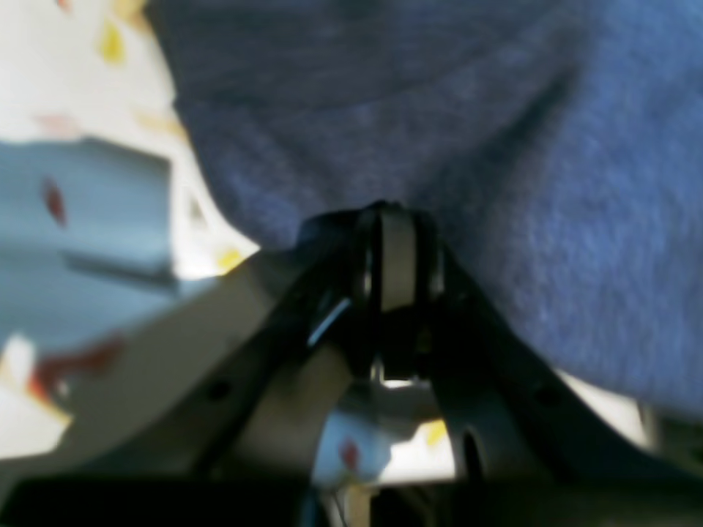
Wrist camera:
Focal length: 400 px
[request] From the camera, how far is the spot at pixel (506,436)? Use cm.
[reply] Depth: 6.1 cm.
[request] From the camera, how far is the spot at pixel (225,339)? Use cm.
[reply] Depth: 10.7 cm.
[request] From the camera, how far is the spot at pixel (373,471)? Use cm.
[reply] Depth: 11.7 cm.
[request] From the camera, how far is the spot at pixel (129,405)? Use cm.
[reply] Depth: 10.0 cm.
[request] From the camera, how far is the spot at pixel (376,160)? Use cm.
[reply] Depth: 12.1 cm.
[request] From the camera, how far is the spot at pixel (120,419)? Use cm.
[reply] Depth: 9.9 cm.
